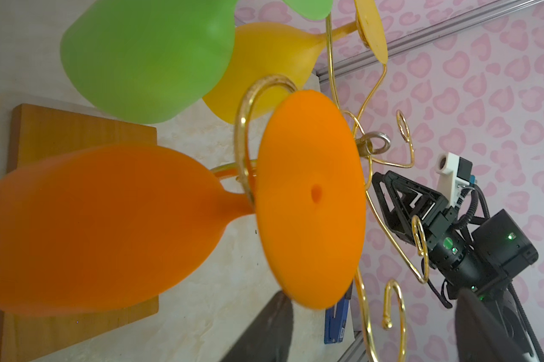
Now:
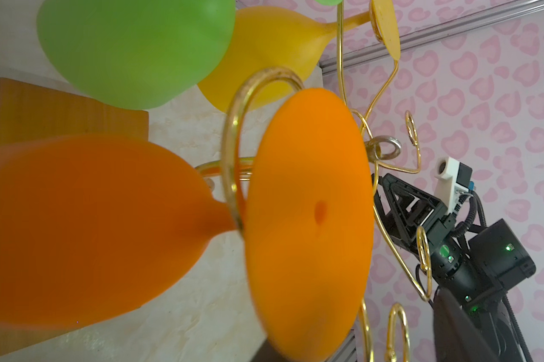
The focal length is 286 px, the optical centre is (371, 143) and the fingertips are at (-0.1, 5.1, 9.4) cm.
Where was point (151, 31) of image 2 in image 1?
[161, 52]
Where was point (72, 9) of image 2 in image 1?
[92, 38]
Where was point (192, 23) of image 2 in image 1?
[196, 42]
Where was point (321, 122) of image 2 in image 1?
[310, 117]
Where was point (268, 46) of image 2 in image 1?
[266, 58]
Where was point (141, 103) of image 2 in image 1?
[153, 117]
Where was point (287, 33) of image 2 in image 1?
[282, 45]
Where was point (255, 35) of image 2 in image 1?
[253, 48]
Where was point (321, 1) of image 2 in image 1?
[310, 17]
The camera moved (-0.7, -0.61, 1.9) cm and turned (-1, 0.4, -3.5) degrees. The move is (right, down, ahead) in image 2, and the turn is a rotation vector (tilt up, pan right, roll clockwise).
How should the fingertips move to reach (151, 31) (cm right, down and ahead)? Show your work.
Same point in image 1: (161, 52)
Lens distortion: small
With the camera's turn undone = (161, 52) rotated by (1, -0.4, 3.5) degrees = (163, 33)
Shift in x = 163 - 151 = 12 px
Pixels from centre = 163 - 371 = -208 px
Depth = (focal length × move right - pixels from centre × move ahead) / shift = (286 × (-0.7) - (-208) × 1.9) / 12 = (-200.2 - (-395.2)) / 12 = 195 / 12 = 16.2 cm
Right of the camera ≈ -12.5 cm
Down from the camera ≈ -6.0 cm
Offset = (right, down, depth) - fingertips = (-12.5, -6.0, 16.2) - (-0.1, 5.1, 9.4) = (-12.4, -11.1, 6.8) cm
Between the fingers? no
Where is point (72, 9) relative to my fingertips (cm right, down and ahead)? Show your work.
Same point in image 1: (92, 38)
Lens distortion: small
With the camera's turn undone = (92, 38) rotated by (1, -0.4, 3.5) degrees = (93, 14)
Shift in x = 93 - 72 = 21 px
Pixels from centre = 93 - 371 = -278 px
Depth = (focal length × move right - pixels from centre × move ahead) / shift = (286 × (-0.7) - (-278) × 1.9) / 21 = (-200.2 - (-528.2)) / 21 = 328 / 21 = 15.6 cm
Right of the camera ≈ -16.4 cm
Down from the camera ≈ -6.9 cm
Offset = (right, down, depth) - fingertips = (-16.4, -6.9, 15.6) - (-0.1, 5.1, 9.4) = (-16.3, -12.0, 6.2) cm
Between the fingers? no
